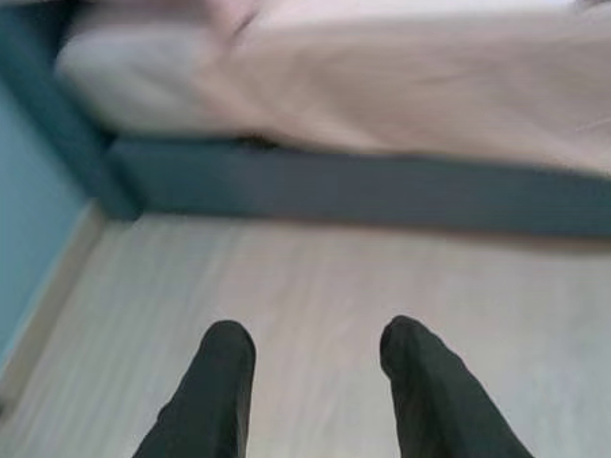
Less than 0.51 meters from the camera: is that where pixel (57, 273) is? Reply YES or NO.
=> NO
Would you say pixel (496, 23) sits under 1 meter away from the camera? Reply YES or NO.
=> YES
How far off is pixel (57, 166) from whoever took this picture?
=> 0.95 meters
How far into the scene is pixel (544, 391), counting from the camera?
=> 0.83 meters
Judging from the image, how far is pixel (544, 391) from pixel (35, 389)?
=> 0.86 meters
